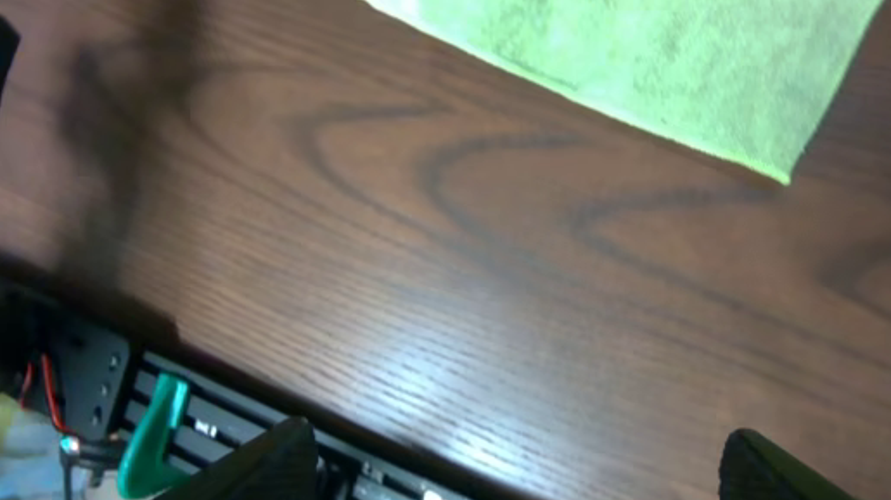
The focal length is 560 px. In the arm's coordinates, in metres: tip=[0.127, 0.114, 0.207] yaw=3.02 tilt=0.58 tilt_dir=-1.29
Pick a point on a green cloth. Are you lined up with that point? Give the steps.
Green cloth: at (698, 44)
Going straight down, the gripper lands at: (619, 369)
Offset right in the image ≈ 0.046 m
Offset up in the image ≈ 0.178 m
Image right, in the arm's axes = (cos(yaw), sin(yaw)) = (cos(3.02), sin(3.02)) = (-0.993, 0.121)
Image up, in the arm's axes = (-sin(yaw), cos(yaw)) = (-0.121, -0.993)
Move = offset right * image right + offset up * image up = 0.046 * (-0.993, 0.121) + 0.178 * (-0.121, -0.993) = (-0.067, -0.171) m
Target = tip + move = (0.127, 0.114) + (-0.067, -0.171) = (0.060, -0.057) m
Distance to move = sqrt((-0.067)^2 + (-0.171)^2) = 0.184 m
Lined up (within 0.02 m)? 0.184 >= 0.02, so no
